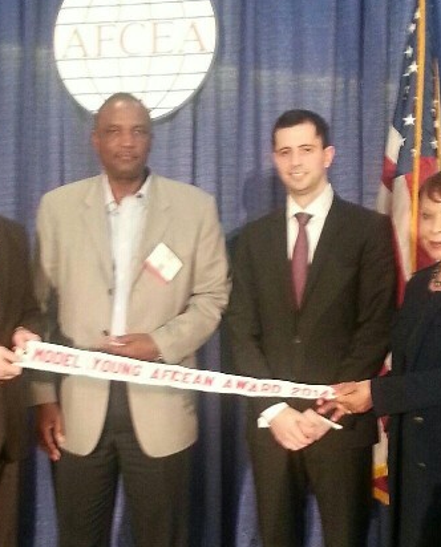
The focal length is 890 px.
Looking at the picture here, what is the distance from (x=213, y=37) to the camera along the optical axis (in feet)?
12.9

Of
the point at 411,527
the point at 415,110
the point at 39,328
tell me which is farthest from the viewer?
the point at 415,110

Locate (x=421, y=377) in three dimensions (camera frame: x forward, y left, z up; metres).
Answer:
(2.17, -0.49, -0.26)

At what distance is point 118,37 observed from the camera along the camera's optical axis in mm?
3993

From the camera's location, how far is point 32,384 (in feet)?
8.76

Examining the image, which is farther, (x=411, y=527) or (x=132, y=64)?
(x=132, y=64)

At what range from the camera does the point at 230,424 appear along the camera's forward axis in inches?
156

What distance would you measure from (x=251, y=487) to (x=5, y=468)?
1.64 metres

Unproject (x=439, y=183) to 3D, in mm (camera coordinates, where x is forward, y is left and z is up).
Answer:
(2215, -537, 218)

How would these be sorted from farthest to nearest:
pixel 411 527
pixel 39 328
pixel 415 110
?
pixel 415 110 > pixel 39 328 > pixel 411 527

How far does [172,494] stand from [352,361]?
65cm

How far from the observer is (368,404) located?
7.74ft

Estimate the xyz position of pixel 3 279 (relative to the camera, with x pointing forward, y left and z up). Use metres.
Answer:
(2.45, 0.60, -0.02)

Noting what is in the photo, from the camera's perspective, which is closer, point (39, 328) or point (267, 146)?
point (39, 328)

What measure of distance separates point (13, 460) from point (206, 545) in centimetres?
165

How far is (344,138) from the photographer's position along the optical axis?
153 inches

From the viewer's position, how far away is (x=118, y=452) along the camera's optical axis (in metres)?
2.57

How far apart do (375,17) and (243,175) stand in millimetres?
855

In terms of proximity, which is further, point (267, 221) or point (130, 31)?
point (130, 31)

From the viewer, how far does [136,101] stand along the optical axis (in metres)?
2.57

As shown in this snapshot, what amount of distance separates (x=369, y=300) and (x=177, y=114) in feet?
5.71

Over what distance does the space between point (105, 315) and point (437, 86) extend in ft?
6.17

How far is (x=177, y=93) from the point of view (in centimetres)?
394
